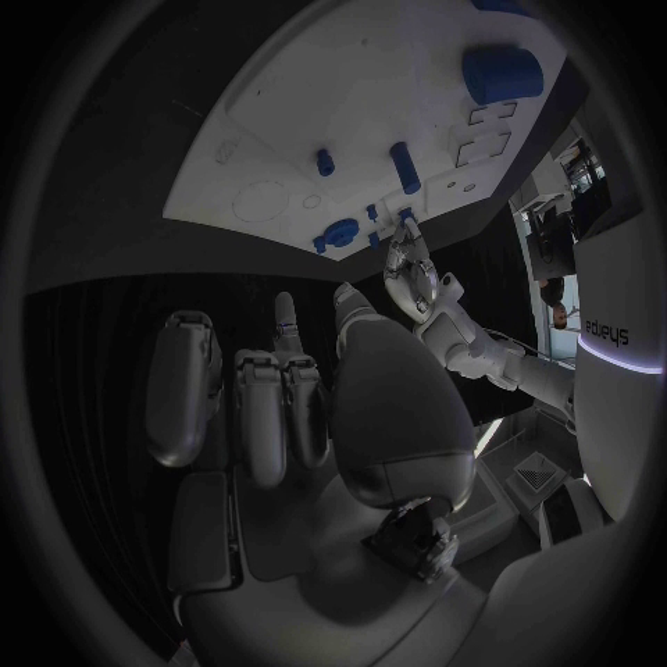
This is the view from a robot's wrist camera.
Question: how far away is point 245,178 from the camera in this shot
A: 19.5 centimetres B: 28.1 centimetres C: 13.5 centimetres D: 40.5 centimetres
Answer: C

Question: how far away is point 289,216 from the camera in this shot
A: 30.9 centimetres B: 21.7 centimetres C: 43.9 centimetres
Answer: B

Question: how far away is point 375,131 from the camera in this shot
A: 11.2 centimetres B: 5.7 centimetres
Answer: A

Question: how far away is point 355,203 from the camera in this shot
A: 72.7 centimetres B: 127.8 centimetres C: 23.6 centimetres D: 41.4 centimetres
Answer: C

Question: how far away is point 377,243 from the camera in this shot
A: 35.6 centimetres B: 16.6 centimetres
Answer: A

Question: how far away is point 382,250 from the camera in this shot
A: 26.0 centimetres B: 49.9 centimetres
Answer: B

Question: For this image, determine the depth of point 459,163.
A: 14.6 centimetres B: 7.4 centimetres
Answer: A

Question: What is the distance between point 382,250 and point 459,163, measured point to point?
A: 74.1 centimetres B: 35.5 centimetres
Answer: B

